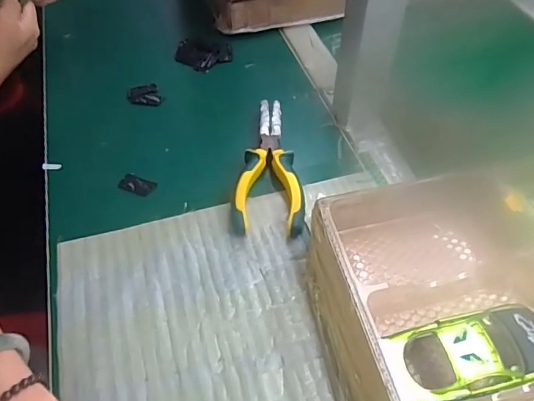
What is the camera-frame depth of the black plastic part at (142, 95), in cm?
54.1
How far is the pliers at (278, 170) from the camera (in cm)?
45.9
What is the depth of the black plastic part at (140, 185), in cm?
45.5
